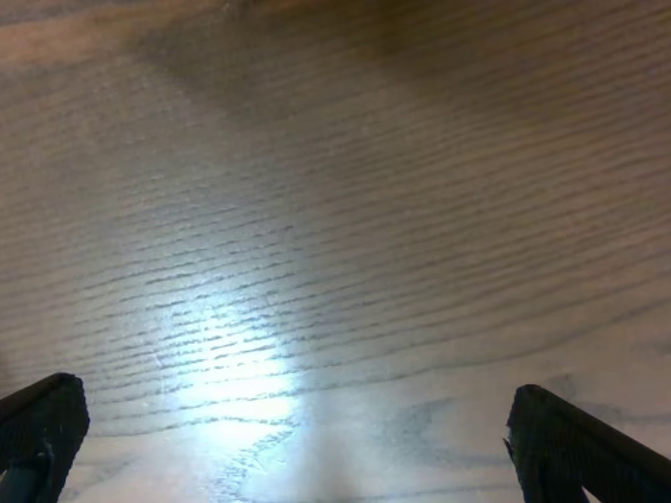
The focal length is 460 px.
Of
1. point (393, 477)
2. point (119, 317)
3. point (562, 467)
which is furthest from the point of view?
point (393, 477)

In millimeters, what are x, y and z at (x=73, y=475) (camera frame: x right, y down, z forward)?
(-134, 115, 219)

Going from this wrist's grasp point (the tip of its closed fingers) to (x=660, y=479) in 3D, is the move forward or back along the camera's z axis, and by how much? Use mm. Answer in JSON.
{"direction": "back", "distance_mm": 30}

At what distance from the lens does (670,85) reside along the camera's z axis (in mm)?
185

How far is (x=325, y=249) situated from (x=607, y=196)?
118 millimetres

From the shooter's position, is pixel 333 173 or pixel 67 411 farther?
pixel 333 173

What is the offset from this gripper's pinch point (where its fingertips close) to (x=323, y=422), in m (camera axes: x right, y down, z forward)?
(0.003, 0.048, 0.125)

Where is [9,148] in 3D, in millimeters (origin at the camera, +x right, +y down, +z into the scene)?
(-132, -42, 171)

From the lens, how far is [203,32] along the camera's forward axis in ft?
0.541

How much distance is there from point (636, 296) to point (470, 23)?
0.139m

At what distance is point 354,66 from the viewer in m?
0.173

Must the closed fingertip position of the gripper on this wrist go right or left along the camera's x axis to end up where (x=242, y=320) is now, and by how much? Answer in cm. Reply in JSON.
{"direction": "left", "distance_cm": 3.3}

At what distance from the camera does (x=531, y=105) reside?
183 mm

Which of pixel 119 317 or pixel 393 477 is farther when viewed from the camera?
pixel 393 477

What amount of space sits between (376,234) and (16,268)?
15.8 cm

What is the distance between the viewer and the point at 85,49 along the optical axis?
0.163m

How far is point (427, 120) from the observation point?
0.595 ft

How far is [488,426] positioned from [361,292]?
95mm

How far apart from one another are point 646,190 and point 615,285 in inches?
1.65

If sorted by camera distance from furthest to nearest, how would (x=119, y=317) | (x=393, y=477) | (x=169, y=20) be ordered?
(x=393, y=477) → (x=119, y=317) → (x=169, y=20)

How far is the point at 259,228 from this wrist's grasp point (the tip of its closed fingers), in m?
0.107

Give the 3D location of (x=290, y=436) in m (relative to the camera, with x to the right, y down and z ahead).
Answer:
(-0.023, 0.091, 0.220)

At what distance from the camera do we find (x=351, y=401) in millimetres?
217

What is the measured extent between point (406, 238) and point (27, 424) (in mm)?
151

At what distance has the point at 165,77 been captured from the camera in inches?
6.62

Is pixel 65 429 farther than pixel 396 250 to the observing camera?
No

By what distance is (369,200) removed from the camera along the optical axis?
189mm
